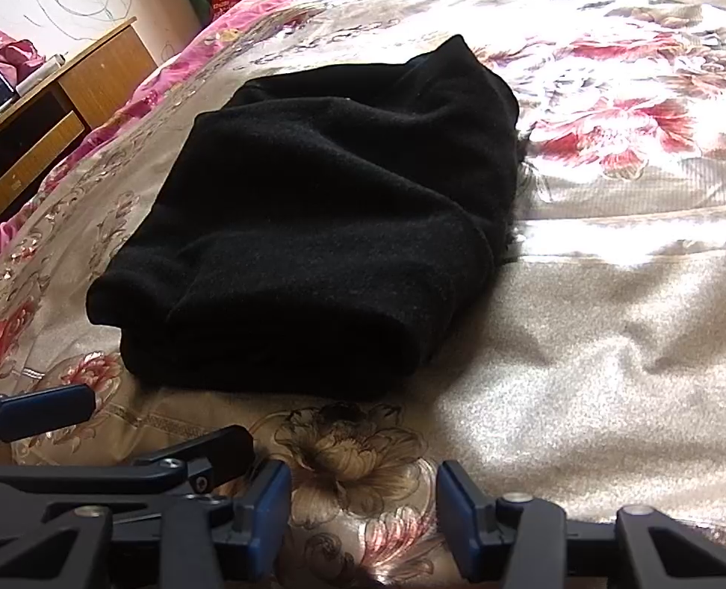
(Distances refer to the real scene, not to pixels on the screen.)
Q: Tell me how far it is between the spot at pixel (101,368) and the spot at pixel (626,83).
A: approx. 39.4cm
Q: Tell me how far it is between the spot at pixel (670,308) and the spot at pixel (673,316).
A: approx. 0.5cm
Q: Tell me how far it is between the spot at pixel (435,356) and the spot at pixel (579,348).
A: approx. 5.7cm
